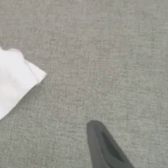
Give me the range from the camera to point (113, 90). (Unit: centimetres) 18.0 centimetres
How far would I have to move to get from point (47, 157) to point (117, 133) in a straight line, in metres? 0.048 metres
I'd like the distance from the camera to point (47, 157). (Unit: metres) 0.155 metres
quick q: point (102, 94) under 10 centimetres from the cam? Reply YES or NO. NO
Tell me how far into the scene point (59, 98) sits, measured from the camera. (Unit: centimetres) 17.4 centimetres
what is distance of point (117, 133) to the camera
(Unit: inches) 6.5 inches
